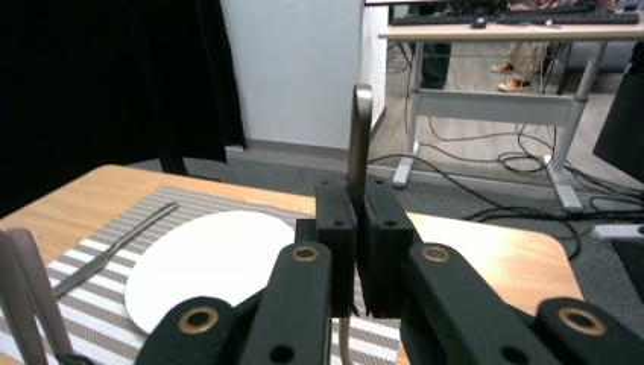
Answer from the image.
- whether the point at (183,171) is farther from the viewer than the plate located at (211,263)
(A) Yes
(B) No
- A
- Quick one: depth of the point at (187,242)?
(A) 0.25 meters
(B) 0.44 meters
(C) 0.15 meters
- B
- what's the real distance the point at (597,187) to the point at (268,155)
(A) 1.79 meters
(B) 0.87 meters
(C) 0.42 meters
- A
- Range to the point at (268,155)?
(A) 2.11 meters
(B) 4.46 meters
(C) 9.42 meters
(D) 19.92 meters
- A
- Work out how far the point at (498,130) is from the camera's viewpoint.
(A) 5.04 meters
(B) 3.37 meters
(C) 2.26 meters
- C
